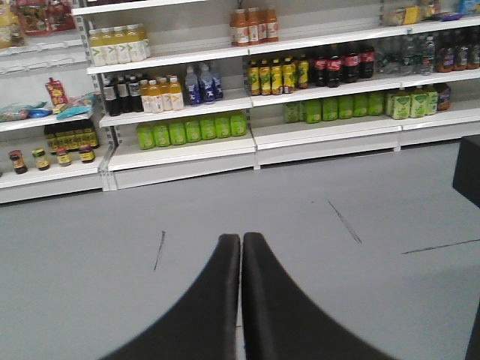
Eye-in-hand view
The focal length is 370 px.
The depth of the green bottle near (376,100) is two hundred forty-five centimetres.
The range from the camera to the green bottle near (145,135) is two hundred thirty-six centimetres.
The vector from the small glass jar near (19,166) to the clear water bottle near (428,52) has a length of two hundred fifty-seven centimetres.
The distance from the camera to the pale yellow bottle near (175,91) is two hundred sixteen centimetres.
